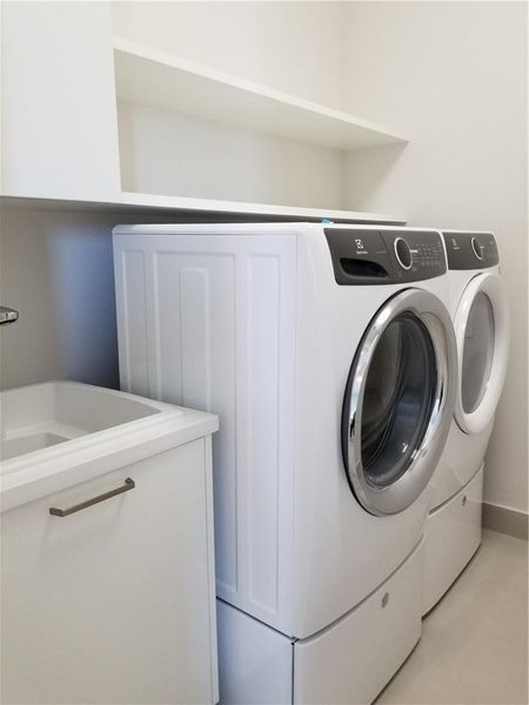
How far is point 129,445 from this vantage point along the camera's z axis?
37.8 inches

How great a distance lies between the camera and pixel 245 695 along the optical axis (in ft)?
4.18

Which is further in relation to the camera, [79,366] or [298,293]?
[79,366]

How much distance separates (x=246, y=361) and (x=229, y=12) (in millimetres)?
1431

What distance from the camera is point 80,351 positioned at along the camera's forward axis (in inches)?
62.0

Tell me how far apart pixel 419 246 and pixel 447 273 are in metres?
0.19

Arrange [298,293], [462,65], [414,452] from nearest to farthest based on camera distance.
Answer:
[298,293] < [414,452] < [462,65]

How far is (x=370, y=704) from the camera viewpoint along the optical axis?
4.53ft

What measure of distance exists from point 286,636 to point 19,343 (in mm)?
1002

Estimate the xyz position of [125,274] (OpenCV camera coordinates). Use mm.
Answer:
(-370, -207, 1389)

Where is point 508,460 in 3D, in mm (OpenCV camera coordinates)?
(1002, 442, 2150)

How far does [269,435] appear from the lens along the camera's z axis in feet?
3.60

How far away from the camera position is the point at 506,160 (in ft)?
6.54

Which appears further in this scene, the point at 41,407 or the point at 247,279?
the point at 41,407

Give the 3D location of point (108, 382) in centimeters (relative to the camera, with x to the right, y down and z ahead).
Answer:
(-50, 10, 166)

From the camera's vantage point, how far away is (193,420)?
3.62 feet

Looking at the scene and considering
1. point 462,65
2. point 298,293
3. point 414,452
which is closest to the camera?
point 298,293

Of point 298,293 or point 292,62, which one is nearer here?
point 298,293

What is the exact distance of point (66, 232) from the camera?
1485 millimetres

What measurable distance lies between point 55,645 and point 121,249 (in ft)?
3.00

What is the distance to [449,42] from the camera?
207 centimetres

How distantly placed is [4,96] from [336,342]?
730 mm

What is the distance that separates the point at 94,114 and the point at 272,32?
1.34 metres
